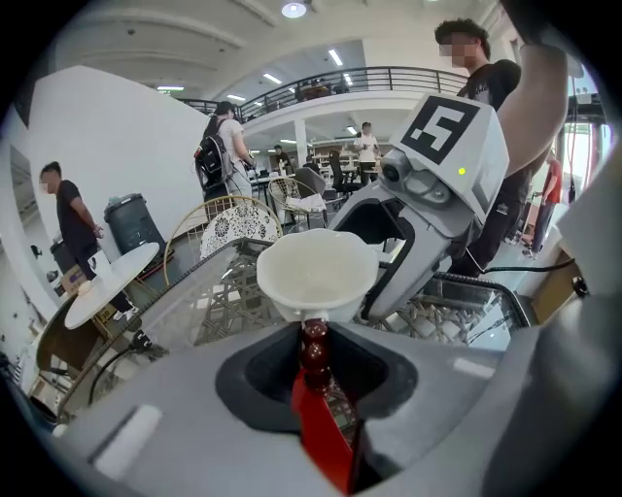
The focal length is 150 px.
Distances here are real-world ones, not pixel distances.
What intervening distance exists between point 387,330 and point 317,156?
475.5 centimetres

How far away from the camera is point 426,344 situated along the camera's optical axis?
2.14 inches

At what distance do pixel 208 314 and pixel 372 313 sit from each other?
23.0 cm

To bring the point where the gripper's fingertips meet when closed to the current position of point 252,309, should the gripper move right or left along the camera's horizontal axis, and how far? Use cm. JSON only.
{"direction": "left", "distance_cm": 9.7}

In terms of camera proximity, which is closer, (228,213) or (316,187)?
(228,213)

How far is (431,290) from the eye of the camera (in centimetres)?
18.5

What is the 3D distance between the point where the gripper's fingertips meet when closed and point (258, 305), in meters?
0.133

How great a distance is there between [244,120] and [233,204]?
5.361m

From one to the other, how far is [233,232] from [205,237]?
0.151 metres

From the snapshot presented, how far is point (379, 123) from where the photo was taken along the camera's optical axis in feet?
10.305

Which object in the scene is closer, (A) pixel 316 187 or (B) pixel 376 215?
(B) pixel 376 215

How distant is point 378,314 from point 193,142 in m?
3.618

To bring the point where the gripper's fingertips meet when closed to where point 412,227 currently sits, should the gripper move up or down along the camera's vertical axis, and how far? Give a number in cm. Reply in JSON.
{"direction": "up", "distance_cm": 7.1}

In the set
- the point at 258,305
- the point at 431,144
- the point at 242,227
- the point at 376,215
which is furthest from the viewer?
the point at 242,227

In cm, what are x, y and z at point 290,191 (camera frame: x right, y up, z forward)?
(-26.1, 66.8, 161.6)

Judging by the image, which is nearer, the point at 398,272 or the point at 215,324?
the point at 398,272

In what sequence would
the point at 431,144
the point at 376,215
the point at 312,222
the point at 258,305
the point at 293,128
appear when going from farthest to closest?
the point at 293,128, the point at 312,222, the point at 258,305, the point at 376,215, the point at 431,144

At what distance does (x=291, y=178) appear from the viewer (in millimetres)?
1601

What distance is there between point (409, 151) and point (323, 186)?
1498mm

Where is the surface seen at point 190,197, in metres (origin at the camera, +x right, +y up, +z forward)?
(-2.309, 0.978, 2.200)

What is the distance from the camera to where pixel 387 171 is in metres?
0.111

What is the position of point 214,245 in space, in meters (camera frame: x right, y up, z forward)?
(-0.470, 0.020, 0.624)

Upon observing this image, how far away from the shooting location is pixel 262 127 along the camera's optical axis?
141.48 inches

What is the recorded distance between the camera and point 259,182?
1.549 meters

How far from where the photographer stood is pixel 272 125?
137.79 inches

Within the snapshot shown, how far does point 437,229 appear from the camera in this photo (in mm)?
87

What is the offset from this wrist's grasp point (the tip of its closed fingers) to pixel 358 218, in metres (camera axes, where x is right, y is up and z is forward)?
(0.045, 0.089, 0.056)
